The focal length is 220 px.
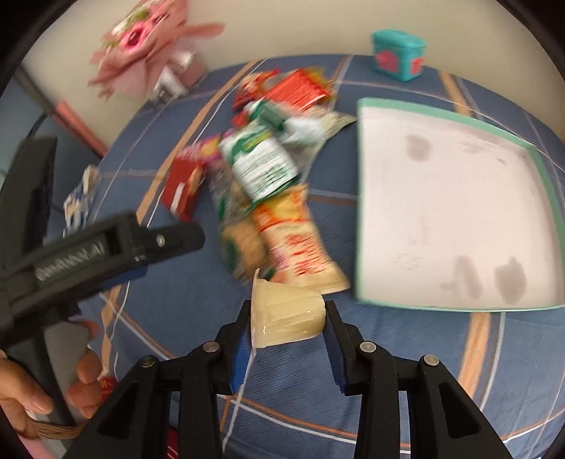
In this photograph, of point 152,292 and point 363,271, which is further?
point 152,292

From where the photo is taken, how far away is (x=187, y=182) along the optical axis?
21.1 centimetres

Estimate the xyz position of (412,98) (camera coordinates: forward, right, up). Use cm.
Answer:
(22.1, 18.6, 22.1)

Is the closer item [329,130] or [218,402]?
[218,402]

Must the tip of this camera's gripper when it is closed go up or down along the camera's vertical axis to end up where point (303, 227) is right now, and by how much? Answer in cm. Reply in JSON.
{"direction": "up", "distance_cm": 5.2}

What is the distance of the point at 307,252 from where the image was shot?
152 mm

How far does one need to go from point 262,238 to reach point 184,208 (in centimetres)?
11.6

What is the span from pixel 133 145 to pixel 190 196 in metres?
0.340

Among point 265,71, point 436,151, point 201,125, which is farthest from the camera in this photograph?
point 265,71

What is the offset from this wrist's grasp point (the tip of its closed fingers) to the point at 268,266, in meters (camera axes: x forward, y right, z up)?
(0.024, -0.013, 0.024)

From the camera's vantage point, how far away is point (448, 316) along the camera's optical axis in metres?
0.138

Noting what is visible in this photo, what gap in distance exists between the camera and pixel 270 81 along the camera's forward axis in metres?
0.231

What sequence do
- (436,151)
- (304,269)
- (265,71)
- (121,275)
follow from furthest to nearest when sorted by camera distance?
1. (265,71)
2. (436,151)
3. (304,269)
4. (121,275)

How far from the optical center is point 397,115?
20.5 cm

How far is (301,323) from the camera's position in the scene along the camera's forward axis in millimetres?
103

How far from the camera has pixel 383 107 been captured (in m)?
0.202

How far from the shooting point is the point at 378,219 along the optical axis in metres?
0.181

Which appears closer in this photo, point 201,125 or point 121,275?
point 121,275

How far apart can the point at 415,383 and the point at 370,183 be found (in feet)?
0.588

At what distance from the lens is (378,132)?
0.697 ft

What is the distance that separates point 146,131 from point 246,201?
1.389 feet

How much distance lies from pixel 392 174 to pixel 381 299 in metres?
0.124

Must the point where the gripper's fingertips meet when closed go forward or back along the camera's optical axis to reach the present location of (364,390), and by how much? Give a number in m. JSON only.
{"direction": "back", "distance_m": 0.066}

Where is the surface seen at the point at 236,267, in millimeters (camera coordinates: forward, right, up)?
(167, -39, -15)

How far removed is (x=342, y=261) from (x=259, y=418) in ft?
0.514

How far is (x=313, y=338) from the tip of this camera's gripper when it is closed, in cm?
5.3

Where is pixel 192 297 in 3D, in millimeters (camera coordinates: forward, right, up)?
(201, -94, -49)
